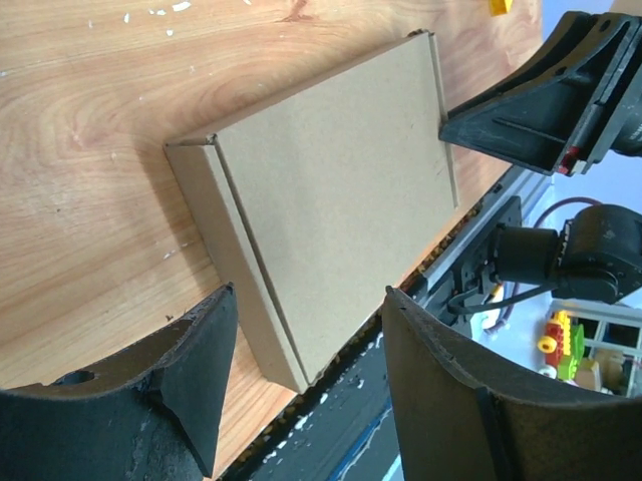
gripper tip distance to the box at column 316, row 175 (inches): 3
